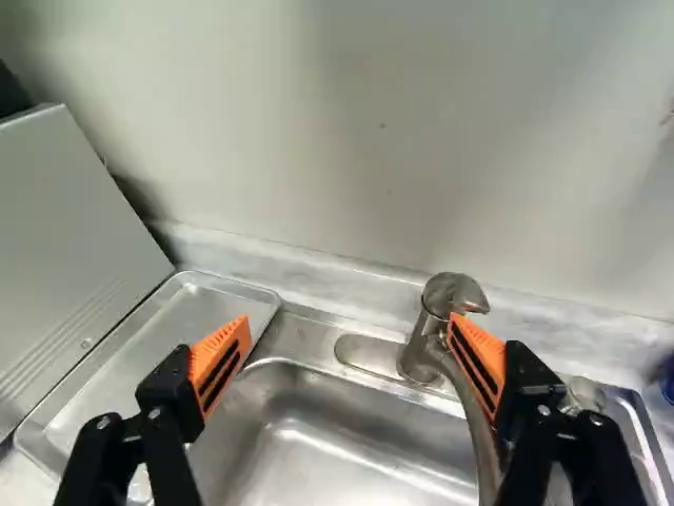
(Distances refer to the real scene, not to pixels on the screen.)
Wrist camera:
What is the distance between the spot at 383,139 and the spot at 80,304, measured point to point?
Approx. 472 millimeters.

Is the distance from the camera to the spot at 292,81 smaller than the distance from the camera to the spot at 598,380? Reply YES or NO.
YES.

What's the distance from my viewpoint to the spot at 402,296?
Approx. 406 millimeters.

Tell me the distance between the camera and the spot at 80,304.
Approx. 354 millimeters.

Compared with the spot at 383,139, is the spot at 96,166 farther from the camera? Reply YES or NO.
YES.

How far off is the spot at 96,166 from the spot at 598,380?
Approx. 784 millimeters.

